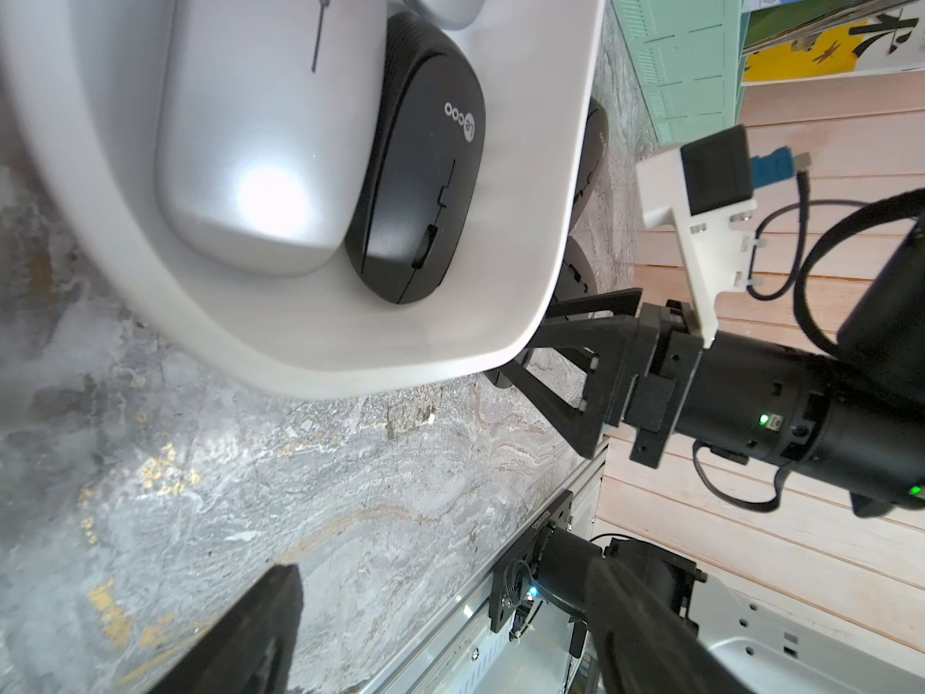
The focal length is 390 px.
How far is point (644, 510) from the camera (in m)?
0.666
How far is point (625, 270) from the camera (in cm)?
52.8
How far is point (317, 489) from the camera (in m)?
0.166
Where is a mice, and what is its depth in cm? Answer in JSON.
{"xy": [274, 78], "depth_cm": 9.3}
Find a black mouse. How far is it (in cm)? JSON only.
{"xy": [428, 143], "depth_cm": 13.4}
